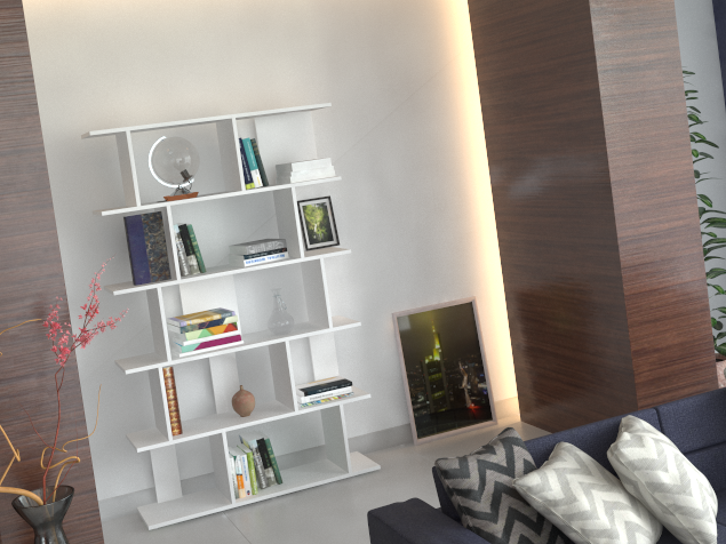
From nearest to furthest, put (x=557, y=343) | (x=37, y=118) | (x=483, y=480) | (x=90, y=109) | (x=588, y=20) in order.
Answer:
1. (x=37, y=118)
2. (x=483, y=480)
3. (x=588, y=20)
4. (x=90, y=109)
5. (x=557, y=343)

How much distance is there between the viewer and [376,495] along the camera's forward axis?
4711 mm

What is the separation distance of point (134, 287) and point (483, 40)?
86.1 inches

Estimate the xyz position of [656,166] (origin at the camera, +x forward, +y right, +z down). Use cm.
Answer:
(452, 131, -47)

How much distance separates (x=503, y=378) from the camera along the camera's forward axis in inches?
222

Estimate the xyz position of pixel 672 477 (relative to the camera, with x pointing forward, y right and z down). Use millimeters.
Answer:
(3021, 903, 595)

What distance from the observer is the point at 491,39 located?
512 centimetres

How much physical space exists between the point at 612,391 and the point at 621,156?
3.58ft

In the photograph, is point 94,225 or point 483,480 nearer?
point 483,480

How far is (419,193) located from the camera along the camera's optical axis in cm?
536

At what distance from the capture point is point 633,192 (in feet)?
14.7

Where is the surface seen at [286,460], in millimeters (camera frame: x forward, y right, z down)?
(5170, -388, 945)

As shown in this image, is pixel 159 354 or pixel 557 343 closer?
pixel 159 354

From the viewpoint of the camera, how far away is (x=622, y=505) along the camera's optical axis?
296 cm

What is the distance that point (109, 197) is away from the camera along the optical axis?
4.74 metres

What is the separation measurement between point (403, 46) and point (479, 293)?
140 centimetres

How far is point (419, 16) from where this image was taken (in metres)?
5.29

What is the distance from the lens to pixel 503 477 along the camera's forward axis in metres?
2.98

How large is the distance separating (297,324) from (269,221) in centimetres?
54

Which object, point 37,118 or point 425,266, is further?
point 425,266

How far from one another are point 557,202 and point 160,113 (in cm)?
195

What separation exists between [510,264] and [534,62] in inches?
43.7

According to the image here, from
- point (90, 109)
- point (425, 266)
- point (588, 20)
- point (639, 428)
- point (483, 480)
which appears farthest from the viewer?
point (425, 266)
